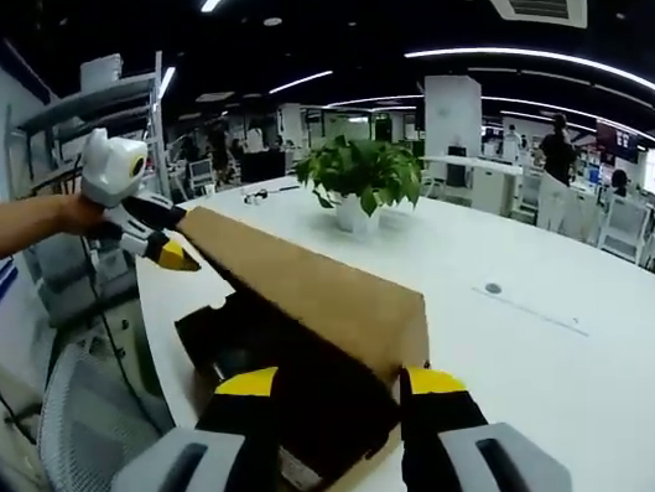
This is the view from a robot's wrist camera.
**If I'm looking through this camera, how far away is point [204, 170]?
[a] 1.26m
[b] 4.22m
[c] 2.31m
[d] 7.74m**
b

**Tell me how far into the scene point [441, 93] sits, measured from the camera.
[a] 4.58m
[b] 11.93m
[c] 7.40m
[d] 19.25m**
a

**Let me know the depth of point [507, 115].
[a] 4.63m
[b] 9.99m**
a

**is point [457, 307] nearer to camera compared to point [405, 99]
[a] No
[b] Yes**
b

**As seen in the photo, which lies farther from the camera: point [334, 158] or point [516, 74]?
[a] point [516, 74]
[b] point [334, 158]**
a

**How far is point [405, 99] from point [516, 74]?
[a] 2.77m
[b] 1.94m
[c] 5.62m
[d] 3.95m**
a

**Straight-line distance, point [507, 115] to point [204, 170]?
[a] 2.31m
[b] 11.56m
[c] 3.95m
[d] 6.76m**
d

